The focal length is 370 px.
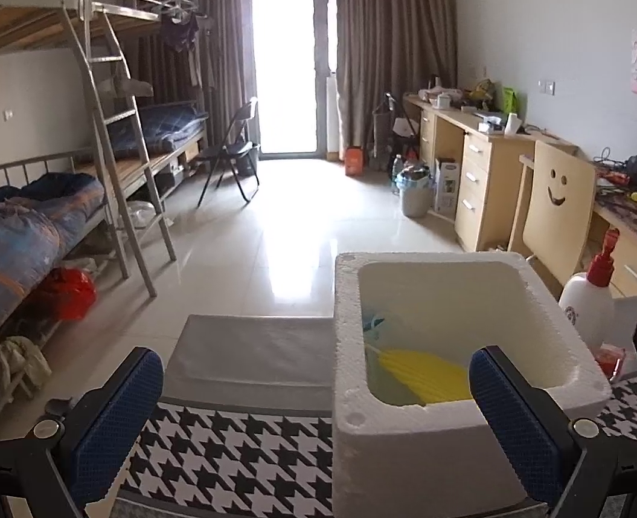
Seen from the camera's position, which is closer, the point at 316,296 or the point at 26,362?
the point at 26,362

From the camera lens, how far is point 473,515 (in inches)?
9.65

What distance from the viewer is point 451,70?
3.18 meters

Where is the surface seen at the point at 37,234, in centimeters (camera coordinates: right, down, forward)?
(-92.8, -6.9, 97.3)

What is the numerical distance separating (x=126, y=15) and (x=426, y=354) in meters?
2.31

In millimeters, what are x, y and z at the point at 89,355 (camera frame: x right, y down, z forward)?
(-988, 428, 1353)

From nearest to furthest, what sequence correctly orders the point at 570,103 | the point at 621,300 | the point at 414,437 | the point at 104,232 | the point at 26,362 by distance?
1. the point at 414,437
2. the point at 621,300
3. the point at 26,362
4. the point at 570,103
5. the point at 104,232

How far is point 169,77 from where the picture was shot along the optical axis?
125.19 inches

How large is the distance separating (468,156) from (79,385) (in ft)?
7.21

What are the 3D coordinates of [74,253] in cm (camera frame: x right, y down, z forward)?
(-146.6, -1.6, 189.4)

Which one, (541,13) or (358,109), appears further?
(358,109)

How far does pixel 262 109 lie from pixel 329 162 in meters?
0.90

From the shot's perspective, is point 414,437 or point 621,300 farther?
point 621,300

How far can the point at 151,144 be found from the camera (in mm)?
2595

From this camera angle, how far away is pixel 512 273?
0.29 meters

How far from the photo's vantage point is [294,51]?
10.778ft

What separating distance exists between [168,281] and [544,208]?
1793 mm

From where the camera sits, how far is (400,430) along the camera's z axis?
16.7 cm

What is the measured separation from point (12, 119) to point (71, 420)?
2.80m

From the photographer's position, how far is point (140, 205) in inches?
84.51

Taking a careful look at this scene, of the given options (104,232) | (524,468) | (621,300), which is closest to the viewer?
(524,468)

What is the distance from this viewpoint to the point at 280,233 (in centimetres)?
237.2

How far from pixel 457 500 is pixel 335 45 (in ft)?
12.26
